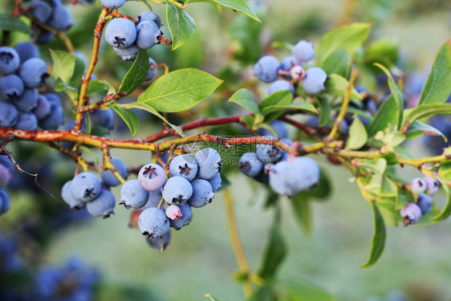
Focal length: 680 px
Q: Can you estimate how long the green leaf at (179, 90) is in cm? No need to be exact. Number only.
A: 5
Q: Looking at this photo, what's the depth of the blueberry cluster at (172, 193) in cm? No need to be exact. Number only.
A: 32
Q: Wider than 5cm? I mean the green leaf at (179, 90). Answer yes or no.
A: no
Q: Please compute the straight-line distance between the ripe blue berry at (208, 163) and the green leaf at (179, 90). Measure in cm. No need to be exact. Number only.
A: 5
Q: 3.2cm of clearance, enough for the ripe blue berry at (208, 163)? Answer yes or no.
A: yes
